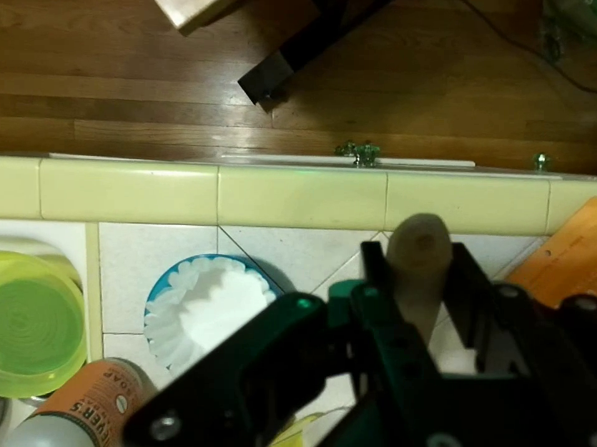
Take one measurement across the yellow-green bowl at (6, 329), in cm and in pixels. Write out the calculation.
Physical size ~ 17.9 cm
Edges: (6, 251), (6, 396)
Size in the image = 396 - 251 = 145 px
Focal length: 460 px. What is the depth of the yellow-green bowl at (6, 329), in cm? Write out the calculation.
Depth = focal length * physical size / size in the image = 460 * 17.9 / 145 = 56.8 cm
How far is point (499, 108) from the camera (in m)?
1.310
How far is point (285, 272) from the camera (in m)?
0.434
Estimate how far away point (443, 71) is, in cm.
128.6
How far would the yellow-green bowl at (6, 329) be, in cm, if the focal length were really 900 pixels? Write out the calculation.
Depth = focal length * physical size / size in the image = 900 * 17.9 / 145 = 111.1 cm
